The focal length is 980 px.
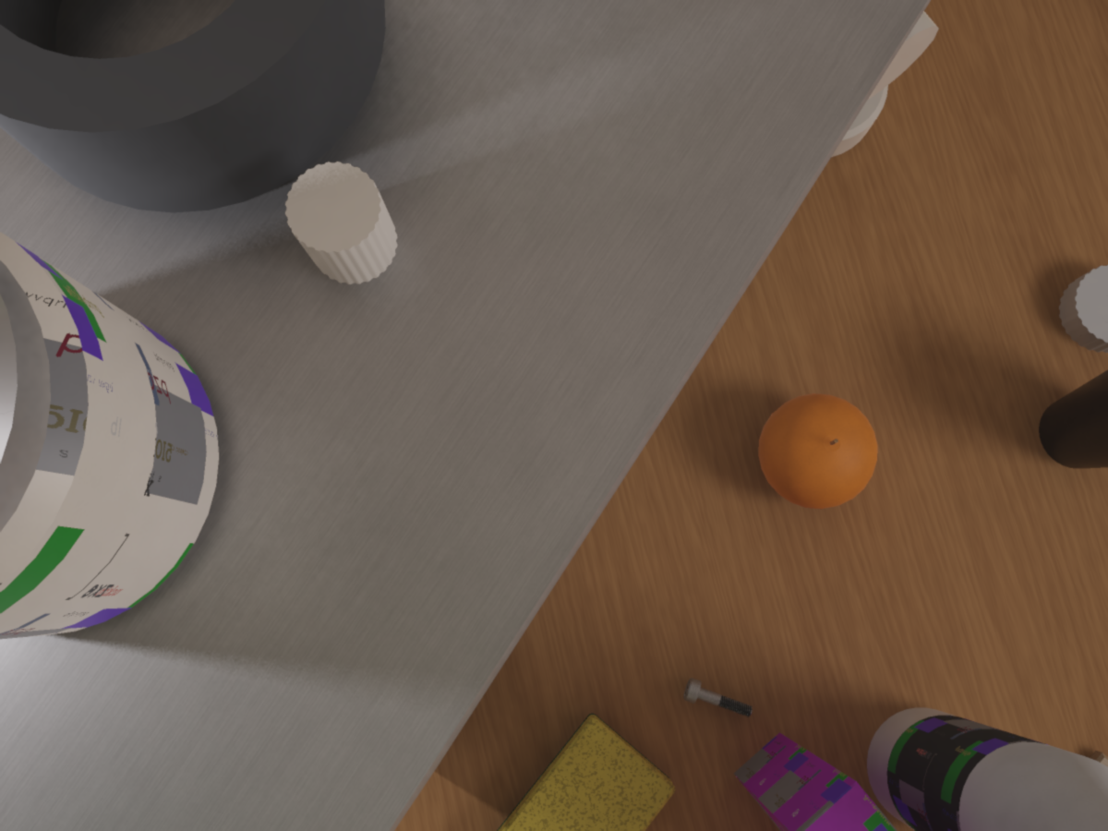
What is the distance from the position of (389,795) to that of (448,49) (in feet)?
0.661

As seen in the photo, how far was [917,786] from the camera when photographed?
0.557 meters

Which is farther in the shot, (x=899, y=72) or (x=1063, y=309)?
(x=1063, y=309)

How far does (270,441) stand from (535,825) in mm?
438

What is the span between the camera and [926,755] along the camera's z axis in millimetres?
560

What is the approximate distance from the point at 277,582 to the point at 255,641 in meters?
0.016

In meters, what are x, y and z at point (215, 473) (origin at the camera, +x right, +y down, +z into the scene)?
(-0.086, 0.015, 0.249)

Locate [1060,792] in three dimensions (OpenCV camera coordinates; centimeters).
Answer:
(23.0, 17.2, 44.5)

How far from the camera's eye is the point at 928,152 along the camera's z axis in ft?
2.369

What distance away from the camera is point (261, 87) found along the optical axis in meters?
0.228

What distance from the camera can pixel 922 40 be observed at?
611mm

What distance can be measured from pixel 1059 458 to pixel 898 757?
0.238 m

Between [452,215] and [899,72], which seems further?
[899,72]

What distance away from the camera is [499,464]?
25.7 centimetres

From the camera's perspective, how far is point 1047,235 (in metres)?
0.711

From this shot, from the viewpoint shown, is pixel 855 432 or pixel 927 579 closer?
pixel 855 432

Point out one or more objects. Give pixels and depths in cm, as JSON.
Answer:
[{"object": "cap", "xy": [342, 222], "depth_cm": 24.2}]

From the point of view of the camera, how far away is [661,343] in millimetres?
263
